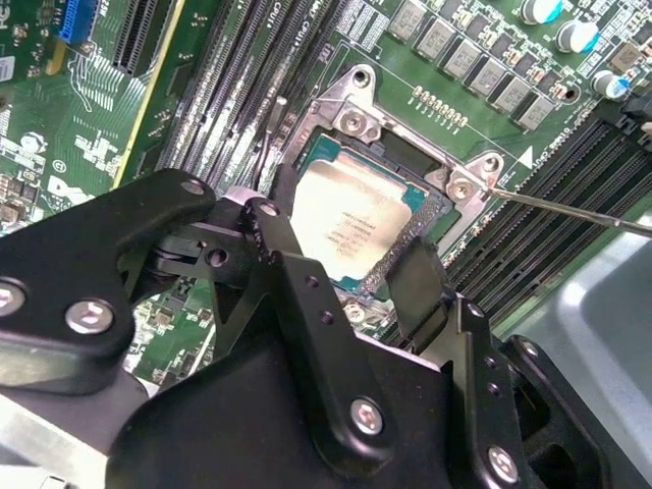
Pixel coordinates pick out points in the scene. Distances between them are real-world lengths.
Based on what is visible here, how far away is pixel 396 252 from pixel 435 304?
1.62 inches

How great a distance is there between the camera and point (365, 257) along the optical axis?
0.16 m

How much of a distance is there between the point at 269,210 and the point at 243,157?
1.75 inches

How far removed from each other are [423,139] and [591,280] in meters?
0.10

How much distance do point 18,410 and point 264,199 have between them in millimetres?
77

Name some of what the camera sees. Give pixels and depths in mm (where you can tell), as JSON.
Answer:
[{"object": "cpu", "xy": [351, 224], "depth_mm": 156}, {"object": "thin metal lever", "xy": [572, 209]}]

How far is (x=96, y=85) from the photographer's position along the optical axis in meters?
0.14

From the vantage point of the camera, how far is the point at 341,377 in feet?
0.22

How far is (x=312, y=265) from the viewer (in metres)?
0.09

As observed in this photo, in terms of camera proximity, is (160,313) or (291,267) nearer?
(291,267)

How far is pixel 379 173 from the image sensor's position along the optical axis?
145mm

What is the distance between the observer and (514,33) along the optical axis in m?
0.13

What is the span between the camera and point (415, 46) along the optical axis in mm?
127

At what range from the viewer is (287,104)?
140mm

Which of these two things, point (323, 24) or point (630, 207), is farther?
point (630, 207)

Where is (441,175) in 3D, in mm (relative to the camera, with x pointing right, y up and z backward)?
(44, 25, -150)

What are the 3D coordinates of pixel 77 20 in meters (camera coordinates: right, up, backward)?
(-0.076, 0.069, -0.124)

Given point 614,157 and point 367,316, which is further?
point 367,316
